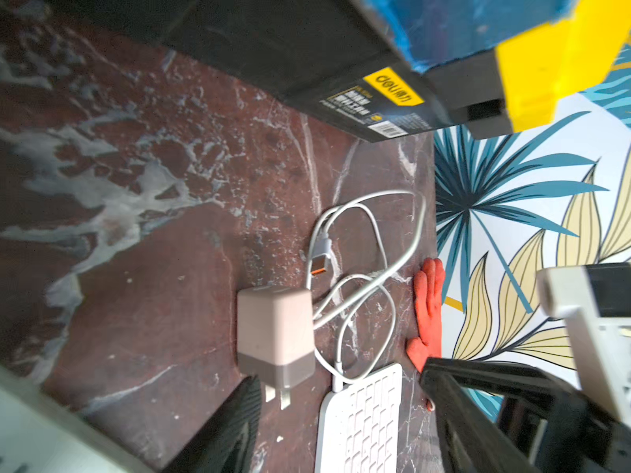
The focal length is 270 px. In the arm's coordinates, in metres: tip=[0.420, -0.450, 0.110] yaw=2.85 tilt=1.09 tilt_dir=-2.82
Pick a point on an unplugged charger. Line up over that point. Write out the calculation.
Unplugged charger: pixel (274, 331)
Where the gripper would land: (210, 343)
Error right in the picture ≈ 0.011 m
Error up in the picture ≈ 0.009 m
Picture right, in the arm's axes = (cos(yaw), sin(yaw)) = (cos(2.85), sin(2.85)) = (-0.958, 0.287)
Picture up, in the arm's axes = (-sin(yaw), cos(yaw)) = (-0.287, -0.958)
Move = error right × picture right + error up × picture up = 0.011 × (-0.958, 0.287) + 0.009 × (-0.287, -0.958) = (-0.013, -0.005) m
New position = tip + move = (0.420, -0.450) + (-0.013, -0.005) = (0.407, -0.455) m
Length of the move = √((-0.013)² + (-0.005)²) = 0.014 m
Lined up before moving (within 0.02 m)? 0.014 < 0.02, so yes
